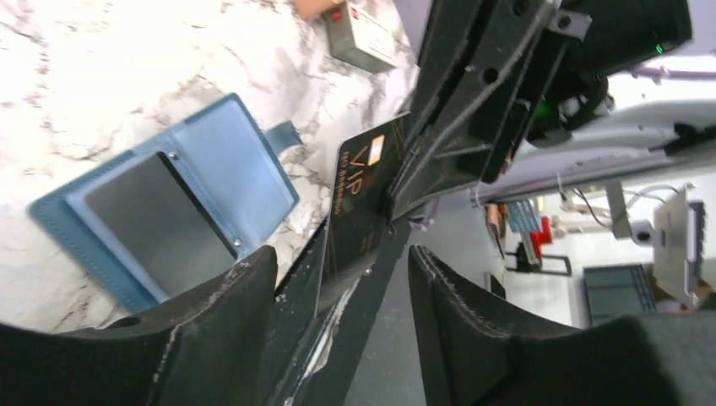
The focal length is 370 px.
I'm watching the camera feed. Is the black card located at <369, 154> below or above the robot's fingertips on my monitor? Above.
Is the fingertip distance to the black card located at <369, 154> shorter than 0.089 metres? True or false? True.
